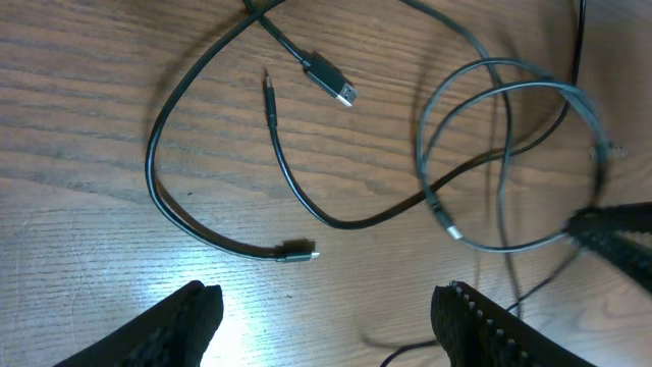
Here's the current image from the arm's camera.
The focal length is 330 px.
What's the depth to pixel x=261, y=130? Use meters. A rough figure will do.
0.22 m.
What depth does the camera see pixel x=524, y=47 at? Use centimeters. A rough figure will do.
31 cm.
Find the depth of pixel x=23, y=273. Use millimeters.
184 mm.
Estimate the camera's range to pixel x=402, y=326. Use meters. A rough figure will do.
0.32 m.
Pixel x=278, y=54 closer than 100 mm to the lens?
No.
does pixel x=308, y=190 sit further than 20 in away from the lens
No.
